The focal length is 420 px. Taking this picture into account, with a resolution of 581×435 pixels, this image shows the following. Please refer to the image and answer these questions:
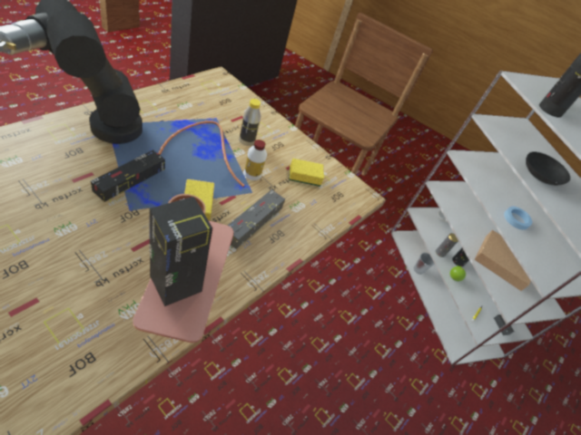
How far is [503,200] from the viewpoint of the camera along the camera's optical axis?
5.756ft

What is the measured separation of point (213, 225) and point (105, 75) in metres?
0.467

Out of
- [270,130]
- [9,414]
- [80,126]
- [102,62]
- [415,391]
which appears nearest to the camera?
[9,414]

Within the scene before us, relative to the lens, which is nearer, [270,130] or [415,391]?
[270,130]

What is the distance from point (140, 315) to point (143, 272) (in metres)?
0.211

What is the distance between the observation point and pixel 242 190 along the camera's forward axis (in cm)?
111.0

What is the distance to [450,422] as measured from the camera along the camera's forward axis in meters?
1.716

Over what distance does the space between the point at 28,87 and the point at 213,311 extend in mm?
2249

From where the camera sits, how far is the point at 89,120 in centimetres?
109.3

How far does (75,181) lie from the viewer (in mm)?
995

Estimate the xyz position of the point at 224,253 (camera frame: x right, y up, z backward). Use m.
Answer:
(-0.128, -0.070, -0.810)

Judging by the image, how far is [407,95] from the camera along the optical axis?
2197 millimetres

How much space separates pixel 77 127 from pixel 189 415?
1.050m

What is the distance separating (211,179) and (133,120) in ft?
0.827

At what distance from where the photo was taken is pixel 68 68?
90.7cm

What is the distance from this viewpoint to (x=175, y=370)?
1584 millimetres

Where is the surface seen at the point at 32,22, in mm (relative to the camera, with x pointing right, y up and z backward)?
(-594, 450, -954)

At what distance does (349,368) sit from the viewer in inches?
69.36

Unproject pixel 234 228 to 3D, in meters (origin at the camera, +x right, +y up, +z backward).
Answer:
(-0.130, -0.026, -0.969)

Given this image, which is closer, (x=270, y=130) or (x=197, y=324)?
(x=197, y=324)

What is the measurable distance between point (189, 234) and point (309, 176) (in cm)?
62.3

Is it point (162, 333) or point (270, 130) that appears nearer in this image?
point (162, 333)

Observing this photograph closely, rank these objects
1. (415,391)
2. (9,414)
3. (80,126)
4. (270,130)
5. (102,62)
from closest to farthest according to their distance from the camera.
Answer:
(9,414) → (102,62) → (80,126) → (270,130) → (415,391)
